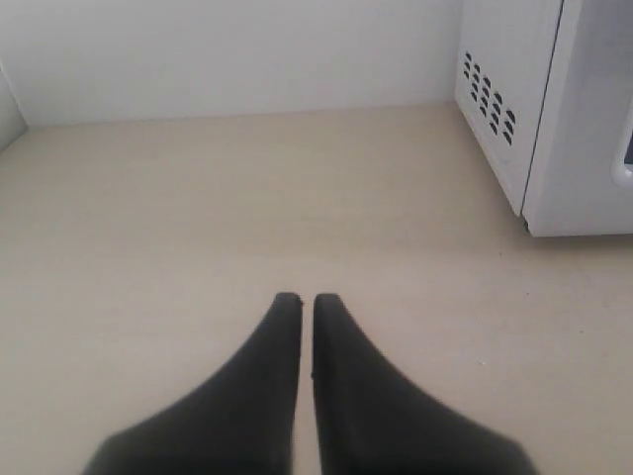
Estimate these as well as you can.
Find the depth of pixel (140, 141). 24.8 in
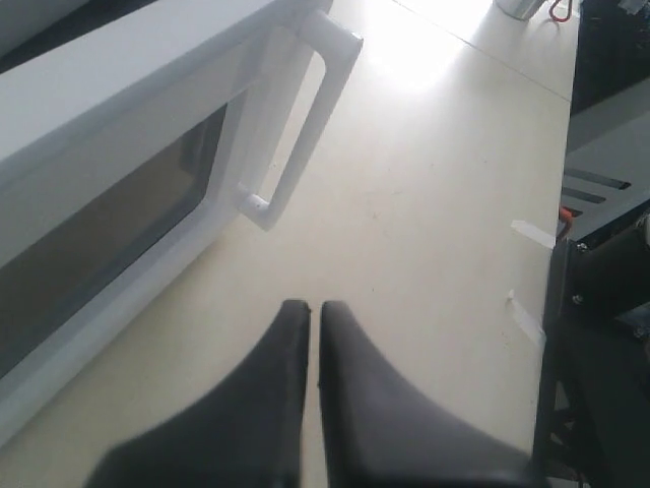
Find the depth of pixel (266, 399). 2.9 in
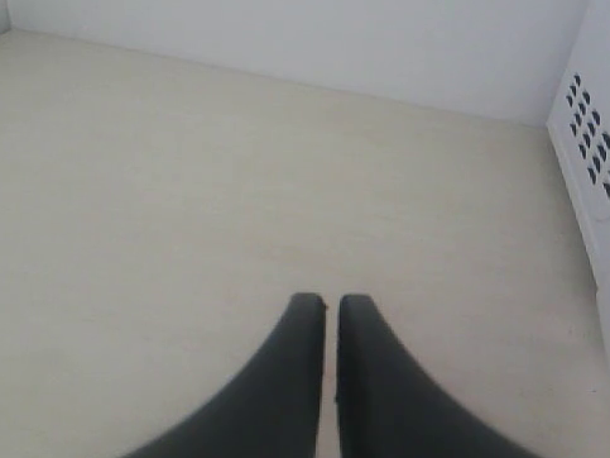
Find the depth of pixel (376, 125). 23.7 in
